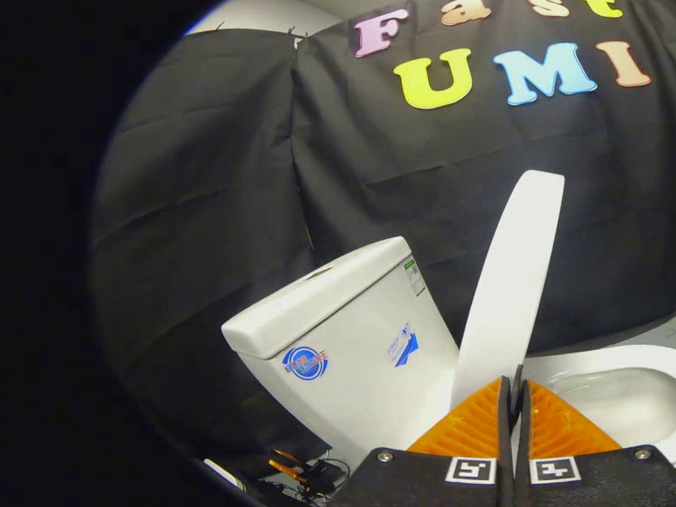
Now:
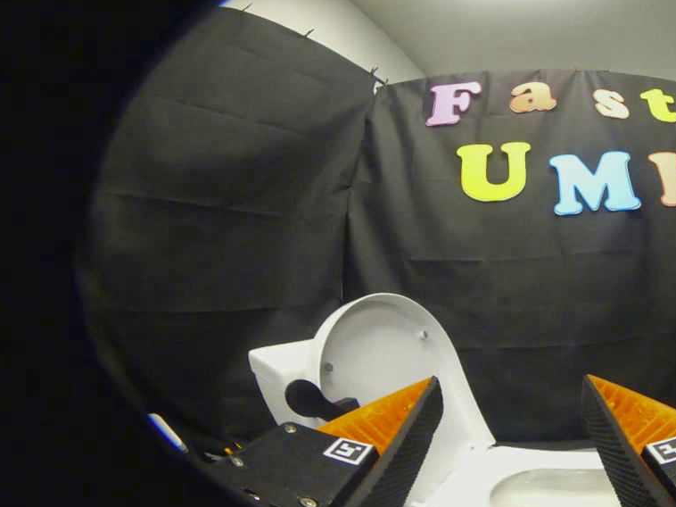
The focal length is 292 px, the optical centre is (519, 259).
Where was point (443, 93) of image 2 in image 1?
[368, 26]
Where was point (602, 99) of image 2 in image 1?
[539, 2]
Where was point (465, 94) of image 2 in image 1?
[391, 21]
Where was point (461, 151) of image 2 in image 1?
[398, 69]
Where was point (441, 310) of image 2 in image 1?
[413, 225]
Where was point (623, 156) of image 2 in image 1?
[570, 46]
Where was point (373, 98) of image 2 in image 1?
[294, 52]
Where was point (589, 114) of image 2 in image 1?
[528, 16]
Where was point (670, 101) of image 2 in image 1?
[610, 1]
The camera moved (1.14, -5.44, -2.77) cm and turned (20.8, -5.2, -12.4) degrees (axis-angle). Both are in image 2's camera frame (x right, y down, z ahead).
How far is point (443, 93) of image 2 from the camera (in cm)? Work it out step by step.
Same point in image 1: (368, 26)
Lens distortion: too large to triangulate
Estimated depth ≈ 136.6 cm
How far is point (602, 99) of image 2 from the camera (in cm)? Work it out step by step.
Same point in image 1: (539, 2)
Lens distortion: too large to triangulate
Estimated depth ≈ 133.3 cm
